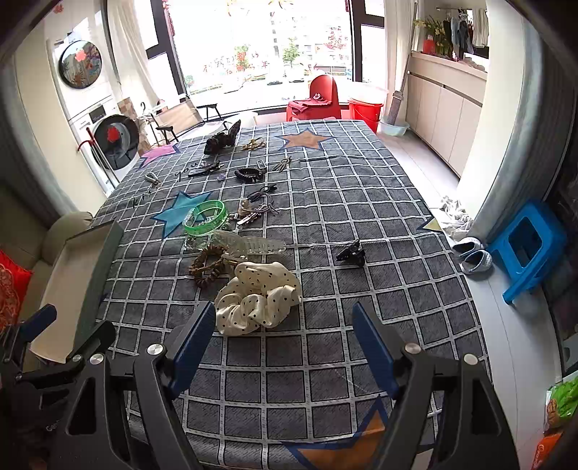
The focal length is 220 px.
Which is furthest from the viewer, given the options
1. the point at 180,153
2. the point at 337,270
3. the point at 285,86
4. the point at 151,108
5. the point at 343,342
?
the point at 285,86

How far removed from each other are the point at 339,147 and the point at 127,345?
1.818ft

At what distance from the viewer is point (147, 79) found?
1.351 m

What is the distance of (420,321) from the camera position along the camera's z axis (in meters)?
0.207

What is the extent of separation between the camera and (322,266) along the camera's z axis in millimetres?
272

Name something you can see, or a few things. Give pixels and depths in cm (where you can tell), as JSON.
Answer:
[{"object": "white polka-dot scrunchie", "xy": [257, 300], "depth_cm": 21.0}, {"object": "brown bead bracelet", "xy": [208, 265]}, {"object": "clear hair clip", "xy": [249, 244]}, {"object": "green bangle", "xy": [205, 217]}, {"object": "open grey box", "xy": [72, 274]}, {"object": "blue stool", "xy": [527, 249]}]

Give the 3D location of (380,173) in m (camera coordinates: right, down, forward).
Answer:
(0.192, -0.144, 0.391)

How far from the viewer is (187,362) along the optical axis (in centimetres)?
7.6

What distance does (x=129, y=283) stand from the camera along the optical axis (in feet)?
0.944

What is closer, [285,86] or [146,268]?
[146,268]

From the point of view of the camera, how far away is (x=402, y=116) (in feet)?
5.350

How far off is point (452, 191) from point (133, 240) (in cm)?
166.0

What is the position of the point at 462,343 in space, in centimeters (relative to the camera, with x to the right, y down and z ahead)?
(20.6, 11.0, 17.5)

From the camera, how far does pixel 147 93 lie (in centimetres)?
145.9

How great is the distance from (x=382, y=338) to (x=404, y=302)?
7.08 inches

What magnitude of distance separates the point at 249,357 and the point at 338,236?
0.194 meters

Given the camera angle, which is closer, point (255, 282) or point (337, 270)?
point (255, 282)

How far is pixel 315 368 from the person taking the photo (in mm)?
196
